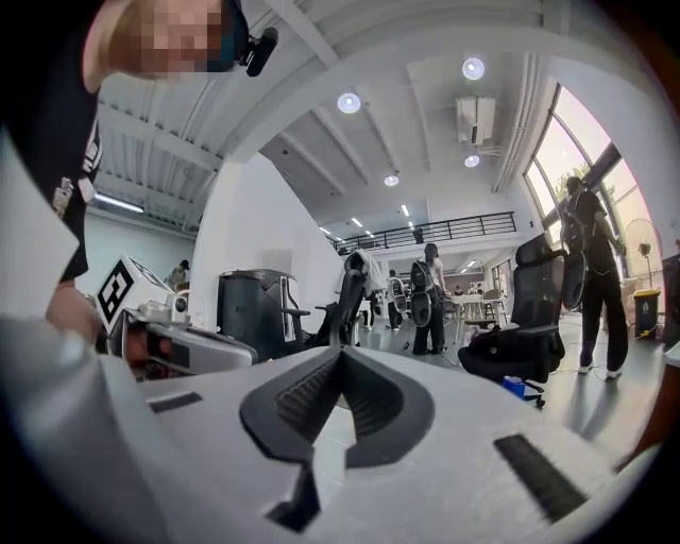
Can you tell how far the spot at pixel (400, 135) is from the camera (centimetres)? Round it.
428

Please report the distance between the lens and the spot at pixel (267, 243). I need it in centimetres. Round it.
268

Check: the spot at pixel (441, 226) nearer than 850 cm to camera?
yes

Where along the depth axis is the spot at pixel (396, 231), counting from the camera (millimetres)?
6468

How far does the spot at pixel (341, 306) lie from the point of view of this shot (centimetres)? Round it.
102

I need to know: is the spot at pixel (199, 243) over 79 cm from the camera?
yes

